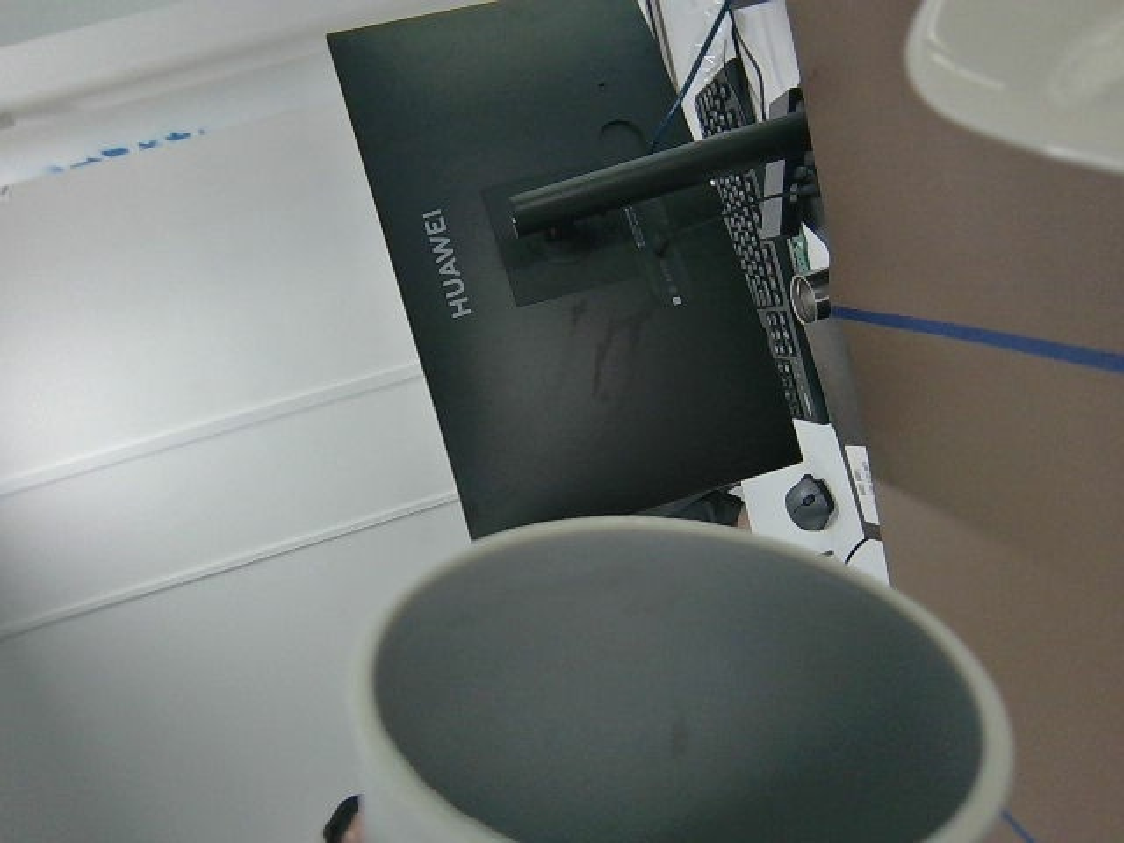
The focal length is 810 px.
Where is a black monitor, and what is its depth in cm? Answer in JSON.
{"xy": [594, 355], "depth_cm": 74.2}
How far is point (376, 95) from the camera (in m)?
0.781
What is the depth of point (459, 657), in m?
0.141
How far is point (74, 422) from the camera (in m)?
2.402
